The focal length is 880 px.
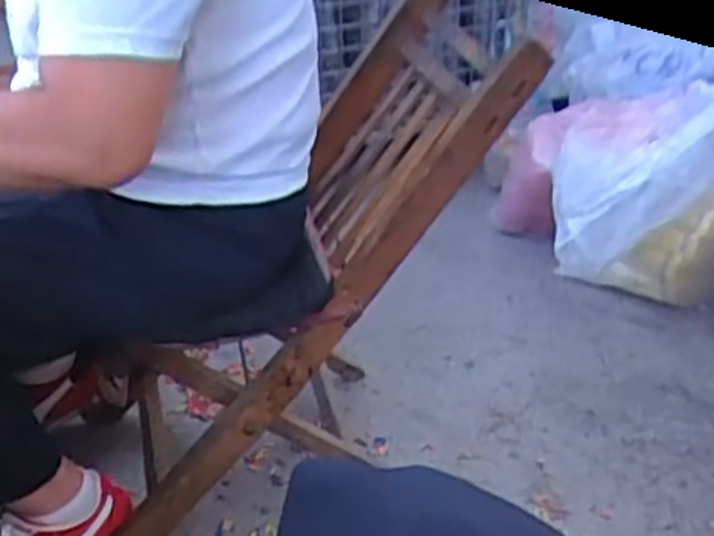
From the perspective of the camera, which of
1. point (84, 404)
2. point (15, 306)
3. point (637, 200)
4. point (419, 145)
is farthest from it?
point (637, 200)

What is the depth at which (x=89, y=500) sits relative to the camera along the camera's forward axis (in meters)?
1.05

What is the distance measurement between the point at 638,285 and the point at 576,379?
231mm

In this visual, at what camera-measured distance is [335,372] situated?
1363mm

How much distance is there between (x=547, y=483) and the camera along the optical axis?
121.5 centimetres

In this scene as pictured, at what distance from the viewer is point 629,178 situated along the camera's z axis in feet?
4.69

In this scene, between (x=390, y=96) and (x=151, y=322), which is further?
(x=390, y=96)

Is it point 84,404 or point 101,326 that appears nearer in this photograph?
point 101,326

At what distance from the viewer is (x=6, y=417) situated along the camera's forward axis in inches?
38.23

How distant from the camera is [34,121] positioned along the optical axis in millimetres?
765

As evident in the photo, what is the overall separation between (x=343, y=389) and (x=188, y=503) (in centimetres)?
34.8

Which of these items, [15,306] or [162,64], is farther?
[15,306]

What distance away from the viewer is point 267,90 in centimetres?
88.1

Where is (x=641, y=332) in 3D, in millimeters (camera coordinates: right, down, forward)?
(485, 110, 1488)

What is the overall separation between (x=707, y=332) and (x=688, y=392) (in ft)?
0.51

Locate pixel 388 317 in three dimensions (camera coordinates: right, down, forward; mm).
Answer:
(55, 84, 1501)

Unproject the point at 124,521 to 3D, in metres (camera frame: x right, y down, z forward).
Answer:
(-0.281, 0.307, 1.078)

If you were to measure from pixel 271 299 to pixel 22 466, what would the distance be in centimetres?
34.5

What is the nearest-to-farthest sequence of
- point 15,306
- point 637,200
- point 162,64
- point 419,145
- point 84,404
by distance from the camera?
1. point 162,64
2. point 15,306
3. point 419,145
4. point 84,404
5. point 637,200

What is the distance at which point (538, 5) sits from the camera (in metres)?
1.94

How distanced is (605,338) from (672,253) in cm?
18.2

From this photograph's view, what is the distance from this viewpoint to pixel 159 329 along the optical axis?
0.92 m

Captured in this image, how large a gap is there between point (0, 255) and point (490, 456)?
2.363ft
